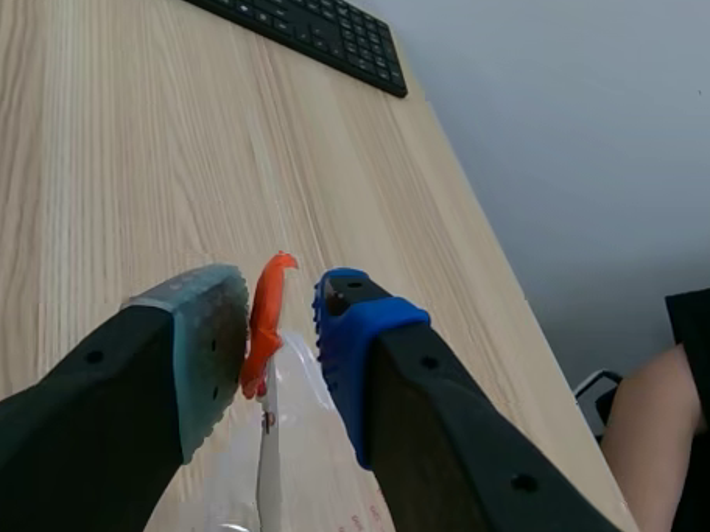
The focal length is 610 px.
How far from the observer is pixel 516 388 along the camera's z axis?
45.0 cm

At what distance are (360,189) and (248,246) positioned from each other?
0.466ft

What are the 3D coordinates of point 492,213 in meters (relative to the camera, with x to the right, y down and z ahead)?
(0.180, -0.068, 0.808)

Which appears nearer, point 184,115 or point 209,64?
point 184,115

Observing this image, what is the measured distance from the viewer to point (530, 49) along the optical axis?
69.9 centimetres

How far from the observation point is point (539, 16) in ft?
2.231

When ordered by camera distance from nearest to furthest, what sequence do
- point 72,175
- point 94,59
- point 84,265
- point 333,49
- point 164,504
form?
1. point 164,504
2. point 84,265
3. point 72,175
4. point 94,59
5. point 333,49

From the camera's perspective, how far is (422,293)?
45.2 cm

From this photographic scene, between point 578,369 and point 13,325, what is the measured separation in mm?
785

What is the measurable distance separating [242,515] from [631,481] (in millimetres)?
459

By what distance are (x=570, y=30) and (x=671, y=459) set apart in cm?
46.0

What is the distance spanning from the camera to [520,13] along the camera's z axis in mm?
685

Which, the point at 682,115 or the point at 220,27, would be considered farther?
the point at 682,115

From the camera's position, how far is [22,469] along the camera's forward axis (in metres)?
0.065

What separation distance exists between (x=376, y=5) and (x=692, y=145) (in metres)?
0.397

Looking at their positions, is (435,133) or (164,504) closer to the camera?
(164,504)

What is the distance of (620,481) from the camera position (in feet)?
1.937

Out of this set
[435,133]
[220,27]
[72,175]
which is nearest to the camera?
[72,175]

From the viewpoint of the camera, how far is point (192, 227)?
352mm

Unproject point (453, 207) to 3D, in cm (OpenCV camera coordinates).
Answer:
(9.0, -5.3, 56.2)

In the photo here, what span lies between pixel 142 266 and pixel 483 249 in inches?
12.74

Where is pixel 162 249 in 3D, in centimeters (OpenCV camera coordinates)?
(-10.5, -0.9, 32.9)

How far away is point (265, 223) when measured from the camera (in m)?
0.393
